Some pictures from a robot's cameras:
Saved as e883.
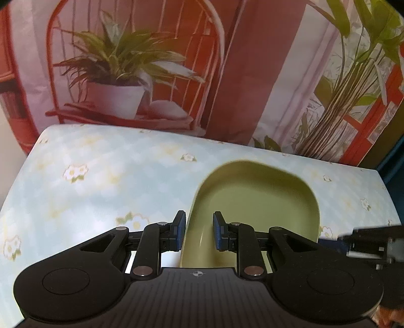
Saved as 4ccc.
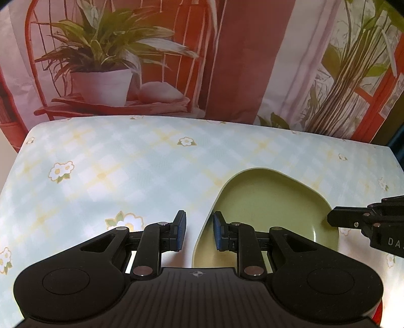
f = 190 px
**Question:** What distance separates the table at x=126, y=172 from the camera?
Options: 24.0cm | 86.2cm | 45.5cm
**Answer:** 24.0cm

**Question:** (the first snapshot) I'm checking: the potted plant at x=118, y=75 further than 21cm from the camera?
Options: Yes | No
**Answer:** Yes

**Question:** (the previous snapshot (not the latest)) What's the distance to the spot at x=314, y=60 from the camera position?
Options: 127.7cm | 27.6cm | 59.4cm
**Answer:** 27.6cm

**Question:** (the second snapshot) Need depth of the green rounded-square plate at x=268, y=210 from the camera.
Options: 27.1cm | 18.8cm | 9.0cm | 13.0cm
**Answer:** 18.8cm

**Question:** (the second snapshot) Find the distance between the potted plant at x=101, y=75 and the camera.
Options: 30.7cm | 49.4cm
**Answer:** 30.7cm

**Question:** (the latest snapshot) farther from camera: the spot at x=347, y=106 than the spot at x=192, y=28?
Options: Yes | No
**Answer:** Yes

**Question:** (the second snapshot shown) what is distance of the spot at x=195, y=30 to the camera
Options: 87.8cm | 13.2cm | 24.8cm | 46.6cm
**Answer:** 24.8cm

